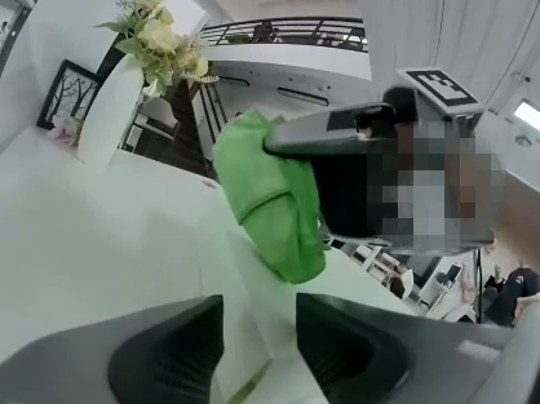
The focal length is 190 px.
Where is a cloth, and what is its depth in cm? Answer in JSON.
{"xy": [270, 192], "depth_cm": 15.6}
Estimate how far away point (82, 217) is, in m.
0.164
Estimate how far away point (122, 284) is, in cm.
13.0
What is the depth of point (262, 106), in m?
4.203
